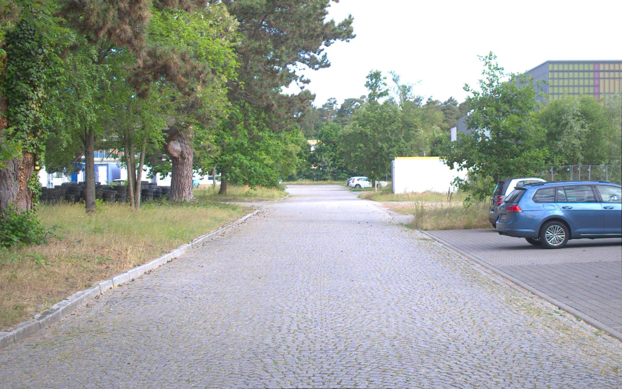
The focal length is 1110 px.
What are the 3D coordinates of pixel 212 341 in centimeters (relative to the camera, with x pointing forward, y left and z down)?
(1065, 92, 144)

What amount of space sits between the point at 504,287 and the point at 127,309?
19.5 ft

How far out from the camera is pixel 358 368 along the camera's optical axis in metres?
9.09

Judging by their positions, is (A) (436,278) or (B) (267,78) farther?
(B) (267,78)

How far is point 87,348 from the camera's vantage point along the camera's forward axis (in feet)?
34.1

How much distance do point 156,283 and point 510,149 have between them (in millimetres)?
21016

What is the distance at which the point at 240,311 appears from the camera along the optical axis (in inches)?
511

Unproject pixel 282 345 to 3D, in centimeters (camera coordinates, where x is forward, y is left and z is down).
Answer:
(1024, 24, 142)

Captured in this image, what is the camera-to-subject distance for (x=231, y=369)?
895 centimetres

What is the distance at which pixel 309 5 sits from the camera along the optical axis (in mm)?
39554

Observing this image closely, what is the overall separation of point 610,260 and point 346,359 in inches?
508

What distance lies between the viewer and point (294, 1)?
3896 cm

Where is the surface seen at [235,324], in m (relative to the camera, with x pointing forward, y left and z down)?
(11.86, 0.78, 1.42)

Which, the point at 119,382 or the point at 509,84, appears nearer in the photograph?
the point at 119,382

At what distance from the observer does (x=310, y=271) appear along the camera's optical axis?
1834 centimetres

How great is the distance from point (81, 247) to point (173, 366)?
10940 mm

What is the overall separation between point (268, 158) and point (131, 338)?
215 feet

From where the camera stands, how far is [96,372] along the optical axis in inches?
359

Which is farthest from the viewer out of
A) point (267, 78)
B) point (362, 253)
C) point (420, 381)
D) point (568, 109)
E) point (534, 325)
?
point (568, 109)

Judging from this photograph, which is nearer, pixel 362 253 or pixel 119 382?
pixel 119 382

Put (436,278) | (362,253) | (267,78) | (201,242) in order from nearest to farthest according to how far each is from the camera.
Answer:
(436,278) → (362,253) → (201,242) → (267,78)

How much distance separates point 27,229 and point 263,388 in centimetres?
1138

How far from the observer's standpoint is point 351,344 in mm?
10280
